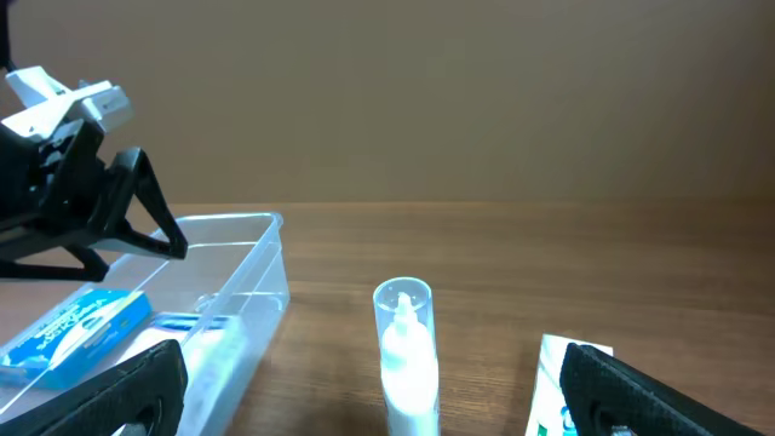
Along the tool axis, the bottle near (402, 294) sits beyond the tool tip by 9.0 cm.
For the fingers to line up with the bottle near (402, 294), the hand should shift 0.9 cm right.
Measured from the fingertips, the container near (224, 297) is 21.7 cm away.
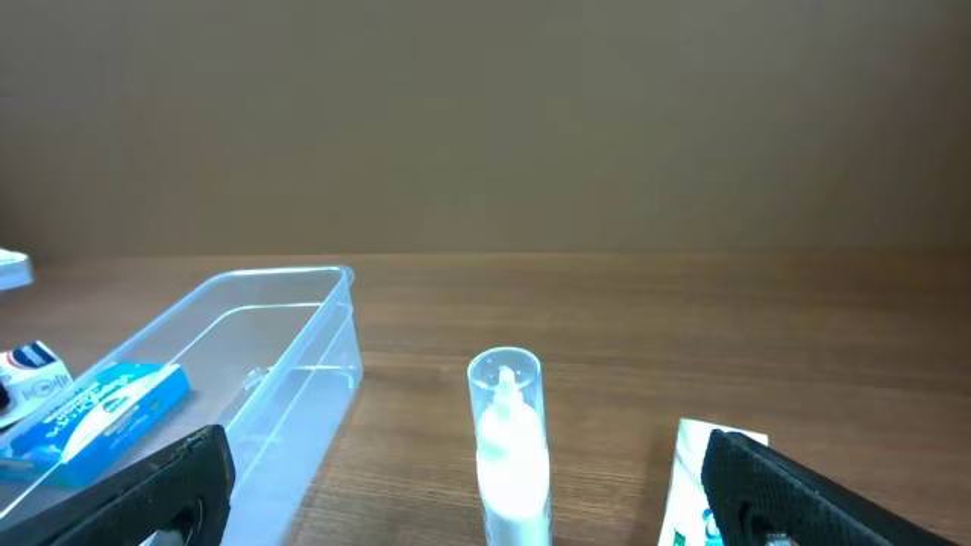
Along the tool axis, the bottle near (504, 369) sits beyond the tool tip by 8.8 cm.
For the fingers to line up with the bottle near (504, 369), the hand should shift 0.9 cm right.
Measured from the fingertips, the container near (258, 335) is 38.6 cm away.
